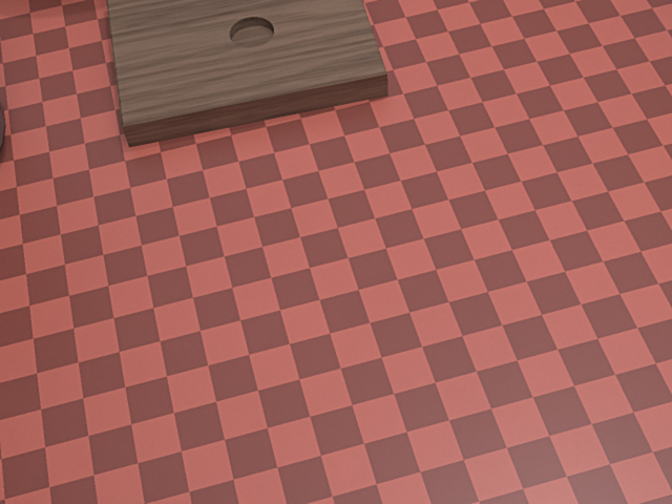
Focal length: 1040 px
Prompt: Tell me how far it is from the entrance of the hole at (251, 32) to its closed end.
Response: 0.3 cm

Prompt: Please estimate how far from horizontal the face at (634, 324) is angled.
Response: 0 deg

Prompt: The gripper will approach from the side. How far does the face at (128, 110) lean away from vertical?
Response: 90 deg

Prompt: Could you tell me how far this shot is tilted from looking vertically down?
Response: 36 deg

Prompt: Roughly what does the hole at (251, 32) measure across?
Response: 1.2 cm

